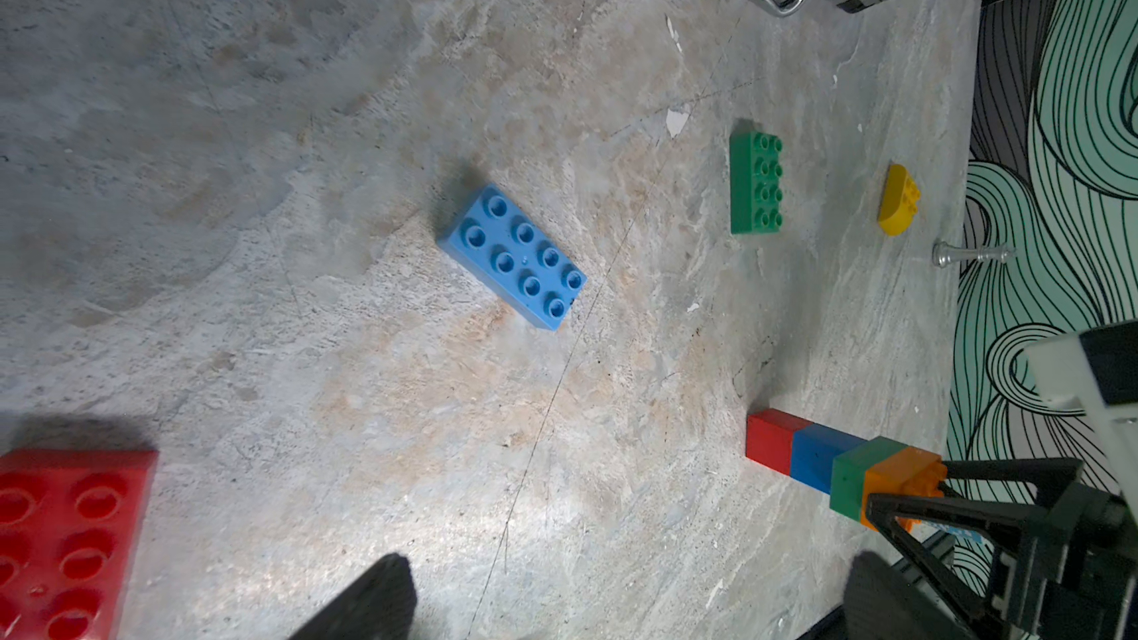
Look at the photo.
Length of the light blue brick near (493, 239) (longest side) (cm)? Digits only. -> 6.4
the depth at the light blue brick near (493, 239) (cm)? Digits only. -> 19.6
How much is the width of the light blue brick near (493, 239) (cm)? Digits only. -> 3.4
